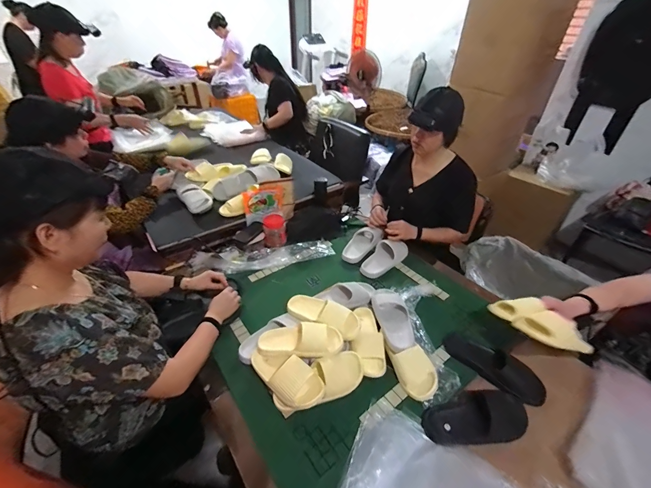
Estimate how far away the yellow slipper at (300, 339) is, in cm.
84.3
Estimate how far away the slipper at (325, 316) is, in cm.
93.6
